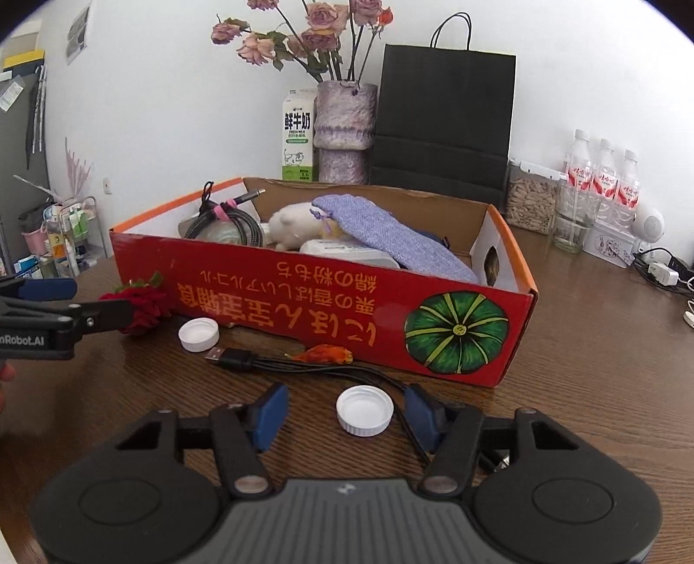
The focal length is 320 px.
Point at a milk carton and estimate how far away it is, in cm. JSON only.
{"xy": [299, 157], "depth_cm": 65.3}
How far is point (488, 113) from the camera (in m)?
0.44
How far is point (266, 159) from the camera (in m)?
0.80
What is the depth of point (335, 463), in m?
0.15
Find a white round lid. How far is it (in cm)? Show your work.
Location: (365, 408)
Endpoints: (337, 411), (393, 411)
Span in the image = 393 − 337 = 56 px
True span ≈ 3.0 cm
Distance from the camera = focal length × true span ÷ span in the image = 320 × 3.0 ÷ 56 = 17.1 cm
